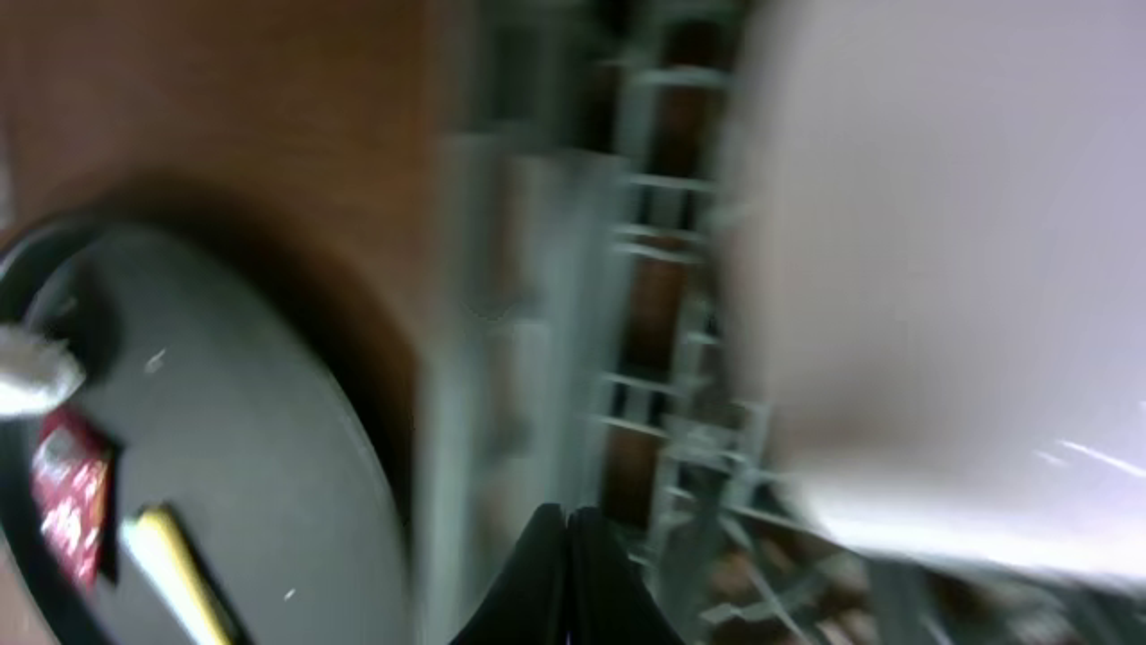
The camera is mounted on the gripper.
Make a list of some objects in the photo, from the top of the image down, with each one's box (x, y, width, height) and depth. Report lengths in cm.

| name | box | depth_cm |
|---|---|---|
| gray dish rack | [415, 0, 731, 645] | 21.3 |
| dark gray round tray | [0, 224, 408, 421] | 31.7 |
| red snack packet | [32, 408, 77, 180] | 35.7 |

